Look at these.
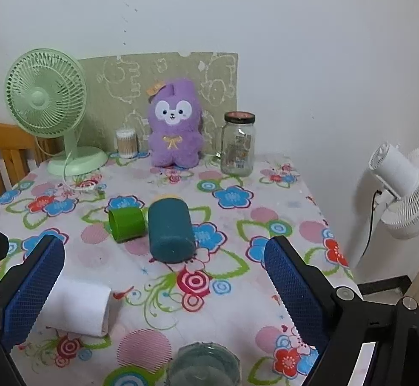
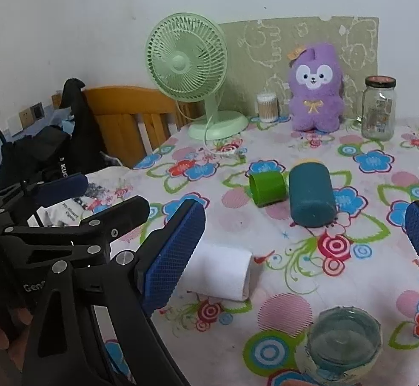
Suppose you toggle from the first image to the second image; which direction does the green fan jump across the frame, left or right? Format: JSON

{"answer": "right"}

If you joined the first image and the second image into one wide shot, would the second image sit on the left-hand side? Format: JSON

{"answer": "yes"}

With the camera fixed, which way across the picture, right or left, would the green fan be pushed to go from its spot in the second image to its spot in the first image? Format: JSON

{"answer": "left"}

